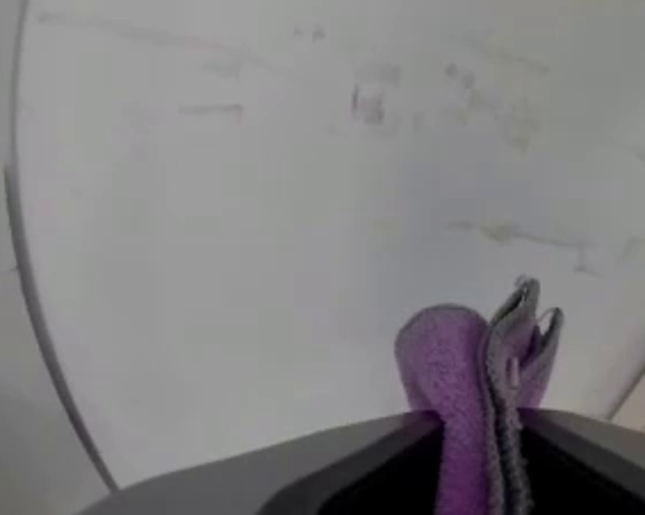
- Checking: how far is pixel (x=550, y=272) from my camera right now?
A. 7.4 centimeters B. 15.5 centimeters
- B
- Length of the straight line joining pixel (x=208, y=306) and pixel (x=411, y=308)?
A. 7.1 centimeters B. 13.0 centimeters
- B
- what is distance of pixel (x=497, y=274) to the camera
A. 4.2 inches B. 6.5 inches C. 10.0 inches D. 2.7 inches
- B
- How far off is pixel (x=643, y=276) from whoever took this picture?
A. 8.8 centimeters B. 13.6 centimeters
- B
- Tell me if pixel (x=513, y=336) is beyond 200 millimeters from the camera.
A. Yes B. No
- B
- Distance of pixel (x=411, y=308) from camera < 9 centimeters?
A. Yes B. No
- B
